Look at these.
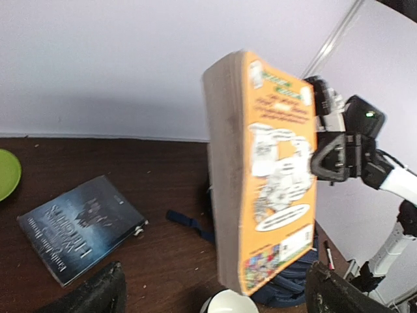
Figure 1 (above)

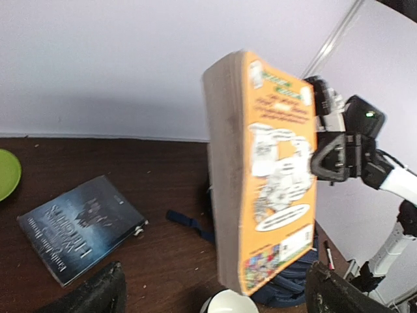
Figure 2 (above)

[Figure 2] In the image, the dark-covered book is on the left.
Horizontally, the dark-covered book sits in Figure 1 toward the left.
